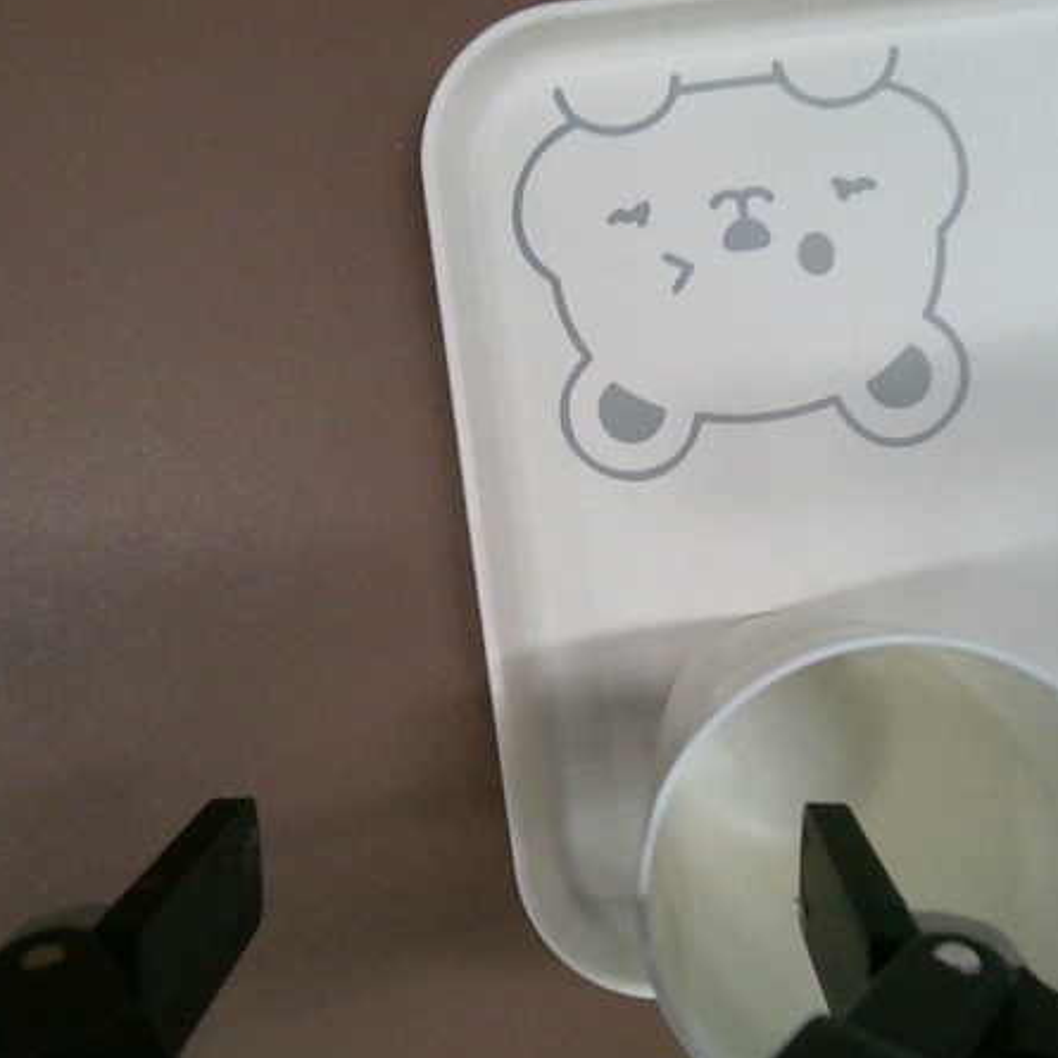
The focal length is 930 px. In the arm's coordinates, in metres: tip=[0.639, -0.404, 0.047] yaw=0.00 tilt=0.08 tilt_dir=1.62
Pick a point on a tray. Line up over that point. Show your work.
Tray: pixel (890, 291)
Going straight down, the gripper lands at: (544, 771)
Offset right in the picture ≈ 0.081 m
Offset up in the picture ≈ 0.109 m
Picture right, in the arm's axes = (cos(yaw), sin(yaw)) = (cos(0.00), sin(0.00)) = (1.000, 0.000)
Picture up, in the arm's axes = (-sin(yaw), cos(yaw)) = (0.000, 1.000)
Move = offset right × picture right + offset up × picture up = 0.081 × (1.000, 0.000) + 0.109 × (0.000, 1.000) = (0.081, 0.109) m
New position = tip + move = (0.639, -0.404) + (0.081, 0.109) = (0.720, -0.295) m
Distance to move = √(0.081² + 0.109²) = 0.136 m
Lined up before the move (within 0.02 m)? 0.136 ≥ 0.02, so no
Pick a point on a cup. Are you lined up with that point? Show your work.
Cup: pixel (999, 802)
Going straight down, the gripper lands at: (544, 771)
Offset right in the picture ≈ 0.093 m
Offset up in the picture ≈ 0.000 m
Picture right, in the arm's axes = (cos(yaw), sin(yaw)) = (cos(0.00), sin(0.00)) = (1.000, 0.000)
Picture up, in the arm's axes = (-sin(yaw), cos(yaw)) = (0.000, 1.000)
Move = offset right × picture right + offset up × picture up = 0.093 × (1.000, 0.000) + 0.000 × (0.000, 1.000) = (0.093, 0.000) m
New position = tip + move = (0.639, -0.404) + (0.093, 0.000) = (0.732, -0.404) m
Distance to move = √(0.093² + 0.000²) = 0.093 m
Lined up (within 0.02 m)? 0.093 ≥ 0.02, so no
